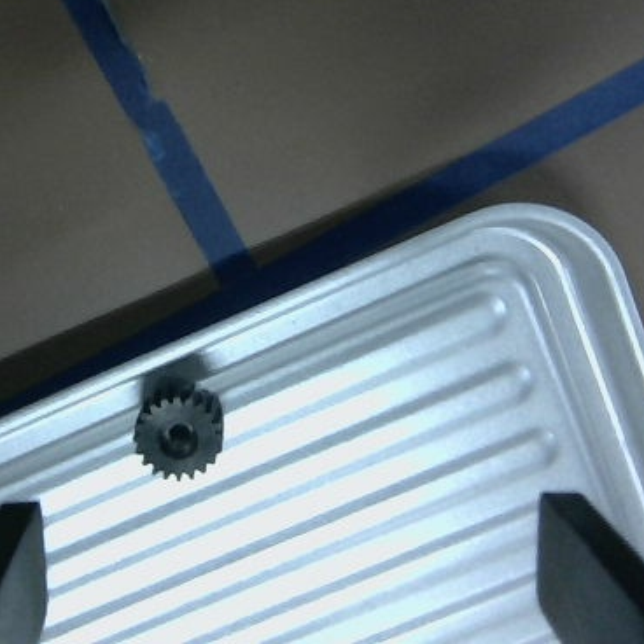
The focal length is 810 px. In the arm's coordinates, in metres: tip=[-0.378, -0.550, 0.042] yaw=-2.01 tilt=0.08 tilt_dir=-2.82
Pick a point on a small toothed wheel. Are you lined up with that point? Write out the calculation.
Small toothed wheel: pixel (177, 433)
Going straight down, the gripper lands at: (262, 420)
Gap right in the image: about -0.021 m
Gap up in the image: about 0.001 m
Image right, in the arm's axes = (cos(yaw), sin(yaw)) = (cos(-2.01), sin(-2.01)) = (-0.425, -0.905)
Image up, in the arm's axes = (-sin(yaw), cos(yaw)) = (0.905, -0.425)
Move = gap right * image right + gap up * image up = -0.021 * (-0.425, -0.905) + 0.001 * (0.905, -0.425) = (0.010, 0.019) m
Target = tip + move = (-0.378, -0.550) + (0.010, 0.019) = (-0.368, -0.531) m
Length of the move = sqrt(0.010^2 + 0.019^2) = 0.021 m
Lined up (within 0.02 m)? 0.021 >= 0.02, so no
